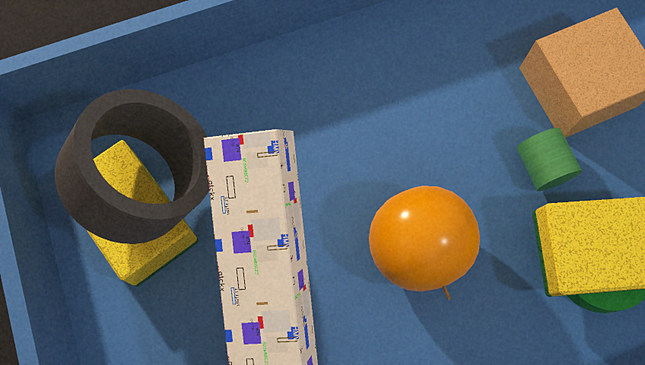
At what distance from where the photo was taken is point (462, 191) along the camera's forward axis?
515mm

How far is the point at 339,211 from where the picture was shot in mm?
512

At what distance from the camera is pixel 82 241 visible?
50.8cm

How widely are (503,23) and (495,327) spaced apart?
0.266 m

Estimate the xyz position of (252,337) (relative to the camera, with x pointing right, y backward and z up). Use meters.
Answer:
(-0.041, -0.374, -0.092)

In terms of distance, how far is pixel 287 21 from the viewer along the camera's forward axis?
0.544 metres

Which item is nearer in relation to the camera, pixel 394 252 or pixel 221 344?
pixel 394 252

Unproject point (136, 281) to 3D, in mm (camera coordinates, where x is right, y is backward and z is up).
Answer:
(-142, -483, -76)

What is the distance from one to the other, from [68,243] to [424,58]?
0.336 m

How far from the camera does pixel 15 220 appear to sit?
453 millimetres

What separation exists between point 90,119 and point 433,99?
11.00 inches

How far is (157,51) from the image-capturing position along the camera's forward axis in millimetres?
517

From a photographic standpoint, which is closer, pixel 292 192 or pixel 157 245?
pixel 292 192

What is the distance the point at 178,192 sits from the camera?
0.472 metres

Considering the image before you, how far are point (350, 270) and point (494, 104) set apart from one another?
0.617ft

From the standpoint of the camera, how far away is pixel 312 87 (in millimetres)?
545
